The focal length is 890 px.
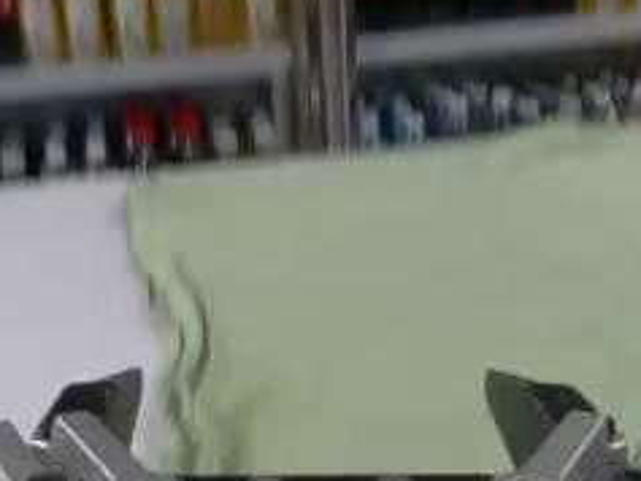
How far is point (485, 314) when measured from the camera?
0.431 meters

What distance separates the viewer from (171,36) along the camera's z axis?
4.097 ft

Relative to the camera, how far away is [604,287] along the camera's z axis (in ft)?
1.479

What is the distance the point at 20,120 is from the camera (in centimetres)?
135.8

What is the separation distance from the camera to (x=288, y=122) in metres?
1.375

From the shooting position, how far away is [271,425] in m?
0.356
